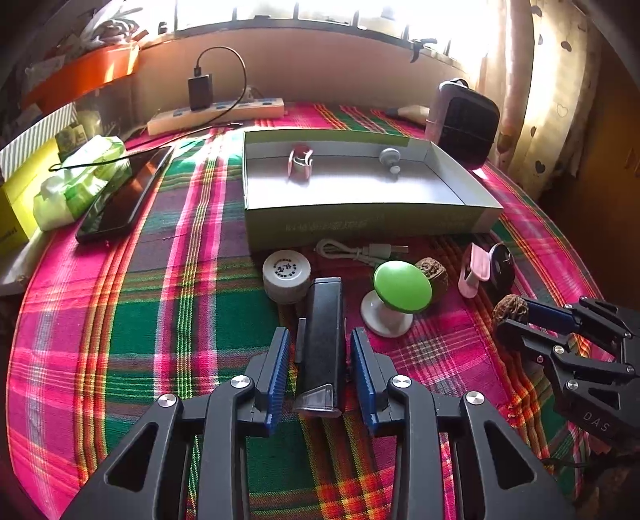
- Which of these is closer to the viewer: the point at (156,216) or the point at (283,275)? Use a full sentence.
- Out of the point at (156,216) and the point at (283,275), closest to the camera is the point at (283,275).
- Could you figure out which of the point at (412,175) and the point at (250,209) is farther away? Use a full sentence.
- Of the point at (412,175) and the point at (250,209), the one with the larger depth is the point at (412,175).
- Can you tell how far the point at (467,340) is from the camera? No need to be exact. Use a full sentence.
- The point at (467,340) sits 14 centimetres from the camera.
